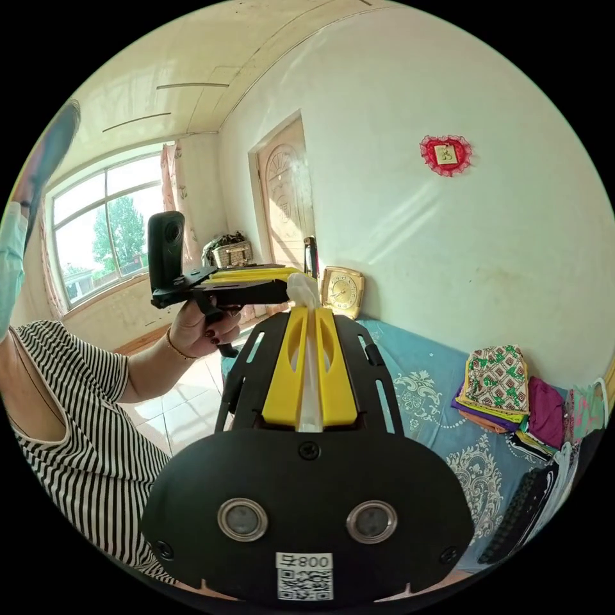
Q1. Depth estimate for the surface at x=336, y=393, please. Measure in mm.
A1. 67

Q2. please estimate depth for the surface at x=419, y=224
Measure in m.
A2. 0.829

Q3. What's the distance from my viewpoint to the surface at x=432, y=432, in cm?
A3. 51.8

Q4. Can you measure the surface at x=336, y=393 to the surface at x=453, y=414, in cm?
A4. 89.5

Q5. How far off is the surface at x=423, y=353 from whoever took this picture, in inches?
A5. 36.0

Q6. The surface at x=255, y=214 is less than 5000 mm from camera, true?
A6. yes

